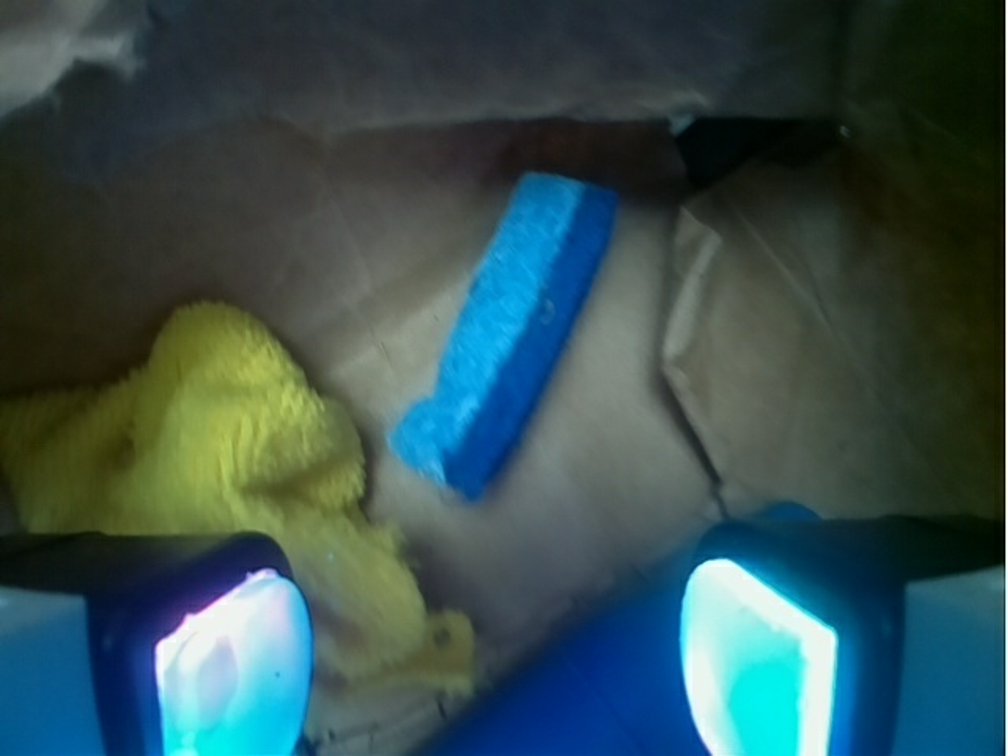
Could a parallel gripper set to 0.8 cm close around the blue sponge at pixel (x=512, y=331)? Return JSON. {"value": false}
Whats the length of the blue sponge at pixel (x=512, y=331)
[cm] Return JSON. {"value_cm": 6.5}
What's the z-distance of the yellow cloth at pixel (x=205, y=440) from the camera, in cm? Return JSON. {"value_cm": 7.9}
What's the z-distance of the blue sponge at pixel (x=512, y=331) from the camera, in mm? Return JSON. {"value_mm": 96}
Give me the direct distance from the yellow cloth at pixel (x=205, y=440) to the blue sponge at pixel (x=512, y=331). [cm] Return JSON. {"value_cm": 5.5}
